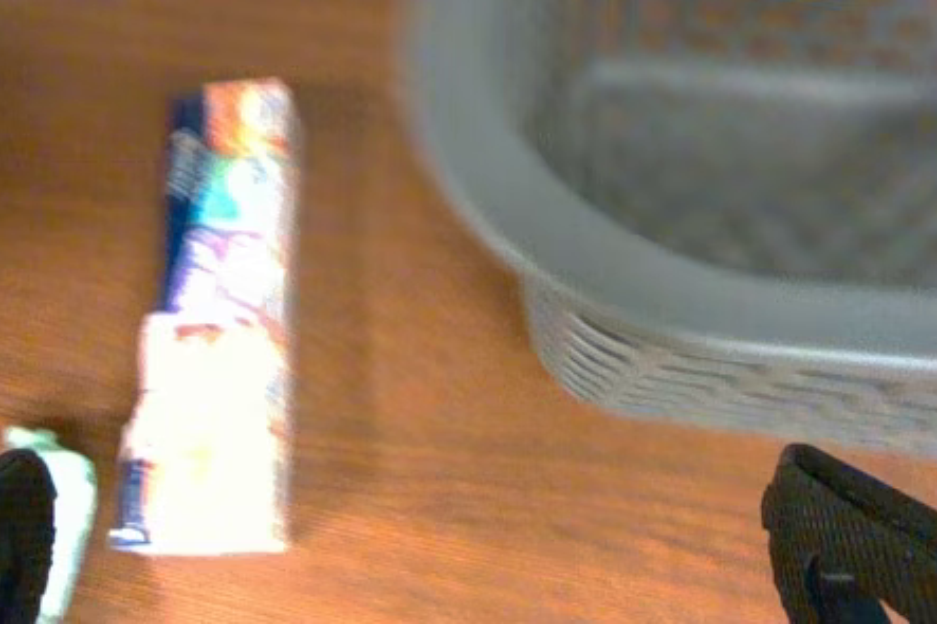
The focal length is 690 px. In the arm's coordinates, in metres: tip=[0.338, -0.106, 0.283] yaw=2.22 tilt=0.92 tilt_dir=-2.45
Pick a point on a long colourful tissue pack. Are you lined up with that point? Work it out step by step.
Long colourful tissue pack: pixel (208, 430)
Where the gripper would land if lowered straight down: (464, 561)
Gap right in the picture ≈ -0.123 m
Gap up in the picture ≈ 0.056 m
Picture right, in the arm's axes = (cos(yaw), sin(yaw)) = (cos(2.22), sin(2.22)) = (-0.605, 0.797)
Picture up, in the arm's axes = (-sin(yaw), cos(yaw)) = (-0.797, -0.605)
Move = gap right * picture right + gap up * picture up = -0.123 * (-0.605, 0.797) + 0.056 * (-0.797, -0.605) = (0.030, -0.132) m
New position = tip + move = (0.338, -0.106) + (0.030, -0.132) = (0.368, -0.238) m
Distance to move = sqrt(0.030^2 + (-0.132)^2) = 0.135 m
Lined up (within 0.02 m)? 0.135 >= 0.02, so no
